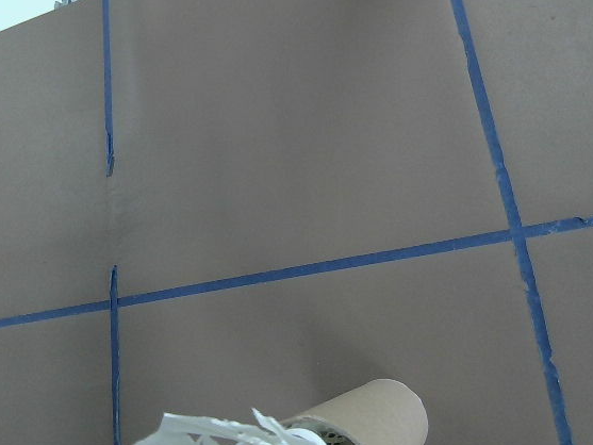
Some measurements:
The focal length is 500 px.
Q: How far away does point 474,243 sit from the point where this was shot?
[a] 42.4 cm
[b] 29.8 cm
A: [a] 42.4 cm
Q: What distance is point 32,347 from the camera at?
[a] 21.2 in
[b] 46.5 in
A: [a] 21.2 in
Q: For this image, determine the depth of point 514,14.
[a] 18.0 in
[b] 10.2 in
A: [a] 18.0 in
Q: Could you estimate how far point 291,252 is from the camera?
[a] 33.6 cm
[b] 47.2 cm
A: [b] 47.2 cm
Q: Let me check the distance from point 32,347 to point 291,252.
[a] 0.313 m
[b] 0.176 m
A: [a] 0.313 m
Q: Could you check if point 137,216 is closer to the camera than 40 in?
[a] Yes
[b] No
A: [a] Yes
